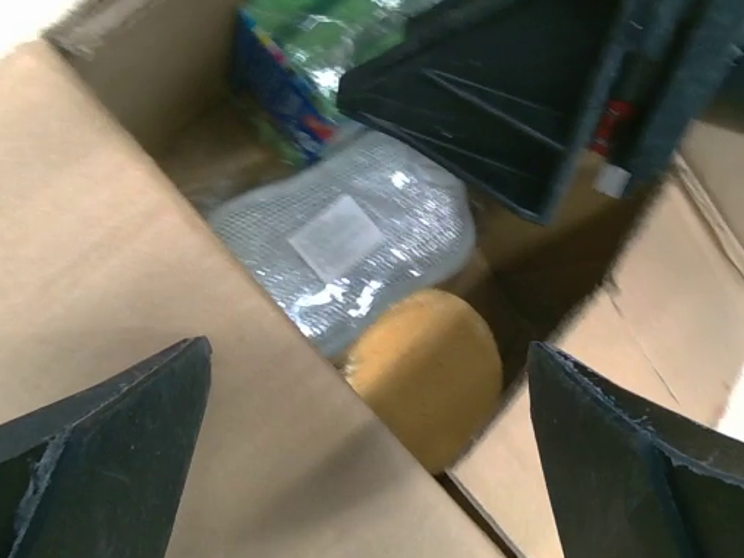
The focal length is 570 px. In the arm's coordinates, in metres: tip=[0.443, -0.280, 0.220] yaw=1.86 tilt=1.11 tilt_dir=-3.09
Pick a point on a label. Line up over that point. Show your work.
Label: pixel (340, 236)
Where the gripper would land: (337, 357)
Gap right in the picture ≈ 0.039 m
Gap up in the picture ≈ 0.066 m
Picture right, in the arm's axes = (cos(yaw), sin(yaw)) = (cos(1.86), sin(1.86)) = (-0.285, 0.958)
Picture up, in the arm's axes = (-sin(yaw), cos(yaw)) = (-0.958, -0.285)
Move = gap right × picture right + gap up × picture up = 0.039 × (-0.285, 0.958) + 0.066 × (-0.958, -0.285) = (-0.074, 0.019) m
Goal = tip + move = (0.443, -0.280) + (-0.074, 0.019) = (0.369, -0.261) m
Distance to move = √((-0.074)² + 0.019²) = 0.076 m
Lined up before moving (within 0.02 m)? 0.076 ≥ 0.02, so no
